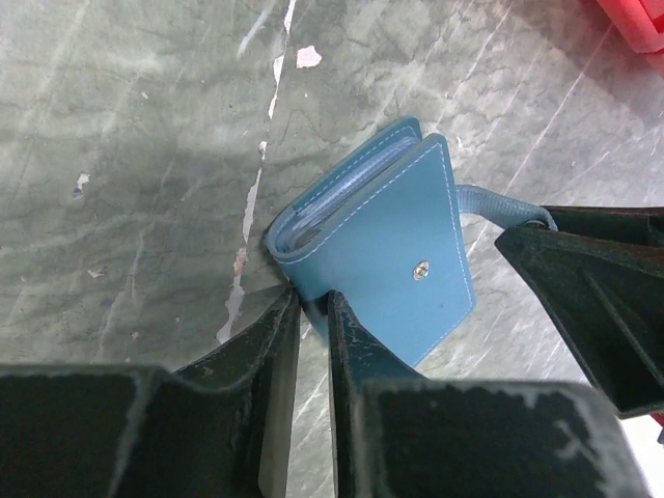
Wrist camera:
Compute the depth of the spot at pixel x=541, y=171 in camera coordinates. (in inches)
From the viewpoint of this photo, the spot at pixel x=541, y=171 is 9.1 inches away.
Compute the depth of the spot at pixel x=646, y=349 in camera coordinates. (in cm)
The spot at pixel x=646, y=349 lies at roughly 13.7 centimeters from the camera.
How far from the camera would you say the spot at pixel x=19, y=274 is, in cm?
The spot at pixel x=19, y=274 appears at a camera distance of 10.3 centimeters.
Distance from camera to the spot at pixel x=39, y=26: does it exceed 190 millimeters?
no
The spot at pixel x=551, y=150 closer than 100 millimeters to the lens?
no
